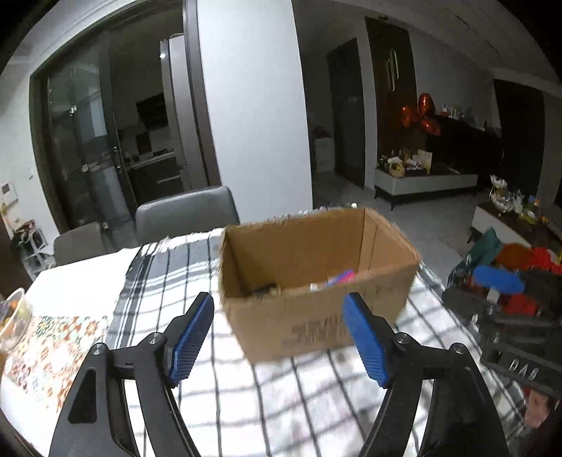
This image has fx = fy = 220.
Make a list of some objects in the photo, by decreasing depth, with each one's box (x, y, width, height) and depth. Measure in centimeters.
red foil balloon: [401, 105, 17, 23], 184.0 cm
red foil balloon: [418, 93, 17, 23], 177.6 cm
red foil balloon: [420, 116, 21, 20], 173.0 cm
gray chair: [135, 186, 105, 58], 66.7 cm
brown cardboard box: [219, 209, 201, 153], 38.8 cm
checkered tablecloth: [107, 230, 416, 227], 21.5 cm

